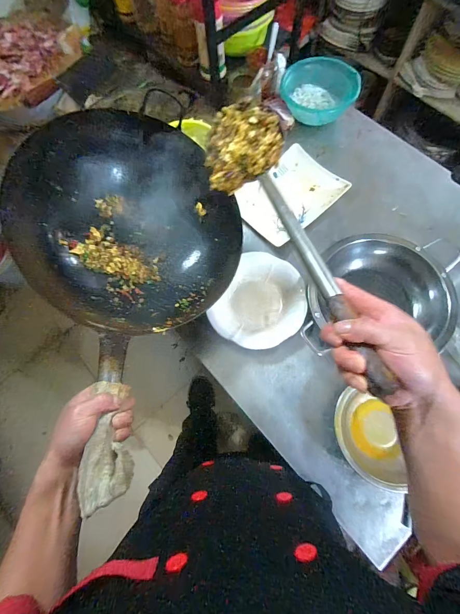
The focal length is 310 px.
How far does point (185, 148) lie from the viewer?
1.961 feet

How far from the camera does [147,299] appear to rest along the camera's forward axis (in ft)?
1.888

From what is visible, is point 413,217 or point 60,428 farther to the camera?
point 413,217

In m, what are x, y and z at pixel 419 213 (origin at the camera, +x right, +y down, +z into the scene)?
(0.491, -0.243, 0.794)

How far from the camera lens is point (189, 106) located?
0.866 metres

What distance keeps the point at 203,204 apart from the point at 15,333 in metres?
1.253

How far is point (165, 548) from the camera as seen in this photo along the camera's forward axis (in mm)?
405

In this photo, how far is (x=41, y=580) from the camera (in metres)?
0.308

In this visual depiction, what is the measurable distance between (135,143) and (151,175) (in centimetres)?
6.0

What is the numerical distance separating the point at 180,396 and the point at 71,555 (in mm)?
1024

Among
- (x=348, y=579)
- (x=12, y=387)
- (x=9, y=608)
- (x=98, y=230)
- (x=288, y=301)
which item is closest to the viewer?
(x=9, y=608)

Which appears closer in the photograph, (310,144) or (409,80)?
(310,144)

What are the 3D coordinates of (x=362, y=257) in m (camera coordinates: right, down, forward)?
(0.275, -0.103, 0.636)

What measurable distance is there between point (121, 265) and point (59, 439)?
0.330m

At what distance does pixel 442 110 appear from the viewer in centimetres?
139.4

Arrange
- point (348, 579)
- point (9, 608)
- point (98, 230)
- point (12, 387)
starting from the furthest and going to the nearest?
point (12, 387)
point (98, 230)
point (348, 579)
point (9, 608)

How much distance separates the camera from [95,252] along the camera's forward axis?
0.565 m

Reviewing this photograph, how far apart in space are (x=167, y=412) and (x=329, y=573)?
1063 mm

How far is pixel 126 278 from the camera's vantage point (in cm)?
58.2

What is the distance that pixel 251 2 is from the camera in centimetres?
74.6

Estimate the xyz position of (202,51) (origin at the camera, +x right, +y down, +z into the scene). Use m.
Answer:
(-0.069, -0.632, 0.760)

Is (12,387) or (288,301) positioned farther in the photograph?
(12,387)

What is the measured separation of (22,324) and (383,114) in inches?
79.49
